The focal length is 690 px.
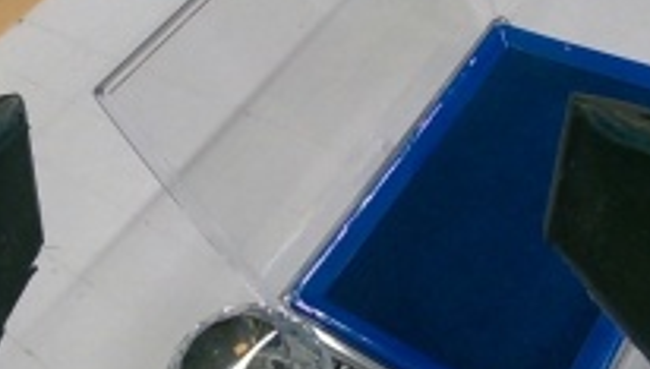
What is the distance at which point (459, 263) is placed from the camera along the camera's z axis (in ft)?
0.663

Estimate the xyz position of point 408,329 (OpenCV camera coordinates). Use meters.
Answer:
(0.023, 0.040, 0.192)

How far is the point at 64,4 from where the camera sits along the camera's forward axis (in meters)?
0.340

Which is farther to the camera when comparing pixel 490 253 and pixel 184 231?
pixel 184 231

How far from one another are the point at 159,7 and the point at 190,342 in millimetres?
230

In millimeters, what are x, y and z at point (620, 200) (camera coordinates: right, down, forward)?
(38, 2, 94)

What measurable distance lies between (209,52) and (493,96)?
0.105m

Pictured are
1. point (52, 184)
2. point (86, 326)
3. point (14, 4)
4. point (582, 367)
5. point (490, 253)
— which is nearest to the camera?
point (582, 367)

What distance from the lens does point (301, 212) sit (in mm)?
219

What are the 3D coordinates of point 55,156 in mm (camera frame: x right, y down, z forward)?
(-112, -12, 275)

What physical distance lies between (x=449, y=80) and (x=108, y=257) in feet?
0.445

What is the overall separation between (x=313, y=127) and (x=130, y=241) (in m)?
0.081

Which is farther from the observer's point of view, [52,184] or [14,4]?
[14,4]

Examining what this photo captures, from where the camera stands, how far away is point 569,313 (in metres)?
0.189

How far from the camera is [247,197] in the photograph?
199mm

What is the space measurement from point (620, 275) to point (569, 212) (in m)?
0.013

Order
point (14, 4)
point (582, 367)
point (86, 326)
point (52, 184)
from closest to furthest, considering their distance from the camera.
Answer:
point (582, 367)
point (86, 326)
point (52, 184)
point (14, 4)

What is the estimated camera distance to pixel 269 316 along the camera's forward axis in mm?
137

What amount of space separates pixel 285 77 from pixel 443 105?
0.205 ft

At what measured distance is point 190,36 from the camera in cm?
17.3

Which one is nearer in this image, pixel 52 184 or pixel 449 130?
pixel 449 130

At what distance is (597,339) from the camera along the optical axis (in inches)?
7.21

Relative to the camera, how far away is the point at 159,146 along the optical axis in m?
0.174
